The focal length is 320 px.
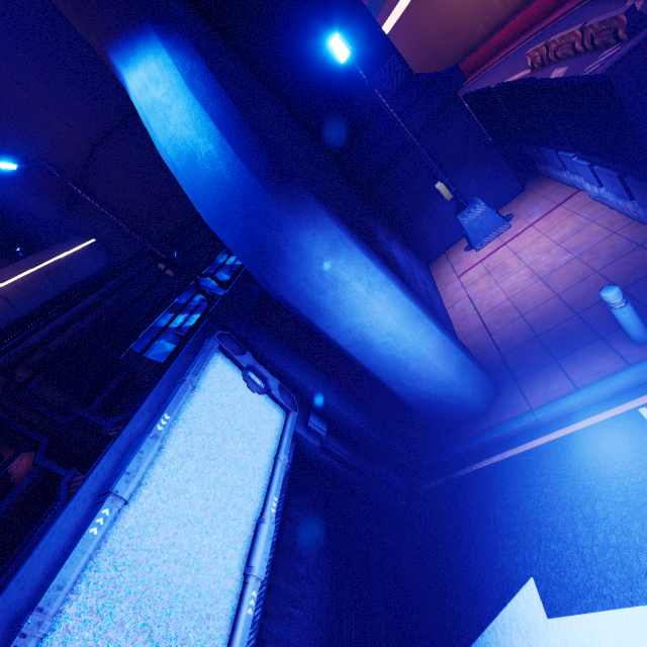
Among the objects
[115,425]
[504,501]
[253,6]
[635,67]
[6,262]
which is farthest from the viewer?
[635,67]

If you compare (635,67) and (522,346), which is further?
(635,67)

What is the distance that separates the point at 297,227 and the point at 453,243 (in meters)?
7.81

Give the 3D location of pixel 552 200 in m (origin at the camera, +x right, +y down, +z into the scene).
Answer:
(5.81, -3.11, 8.20)

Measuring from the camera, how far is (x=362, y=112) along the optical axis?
363 inches

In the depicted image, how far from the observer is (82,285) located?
9.70 m

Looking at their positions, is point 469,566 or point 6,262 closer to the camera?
point 469,566

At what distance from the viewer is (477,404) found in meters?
5.66

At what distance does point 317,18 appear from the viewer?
27.0ft

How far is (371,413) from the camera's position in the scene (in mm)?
6059

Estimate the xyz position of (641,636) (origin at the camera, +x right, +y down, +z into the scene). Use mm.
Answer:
(3077, 3028, 3131)

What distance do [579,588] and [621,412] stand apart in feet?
7.40

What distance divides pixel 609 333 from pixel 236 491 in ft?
19.0

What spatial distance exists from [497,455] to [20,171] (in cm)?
1220

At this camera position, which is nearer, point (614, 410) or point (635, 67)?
point (614, 410)

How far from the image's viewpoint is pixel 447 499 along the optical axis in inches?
215

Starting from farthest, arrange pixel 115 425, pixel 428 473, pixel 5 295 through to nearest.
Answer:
1. pixel 5 295
2. pixel 428 473
3. pixel 115 425

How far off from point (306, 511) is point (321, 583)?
889 millimetres

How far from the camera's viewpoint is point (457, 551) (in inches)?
190

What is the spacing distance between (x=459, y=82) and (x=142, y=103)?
24.2 feet

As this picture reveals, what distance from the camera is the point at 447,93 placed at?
8.21 metres

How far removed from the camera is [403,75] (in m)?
8.66

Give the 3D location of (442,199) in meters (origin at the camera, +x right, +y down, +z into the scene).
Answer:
(3.62, -3.78, 9.87)
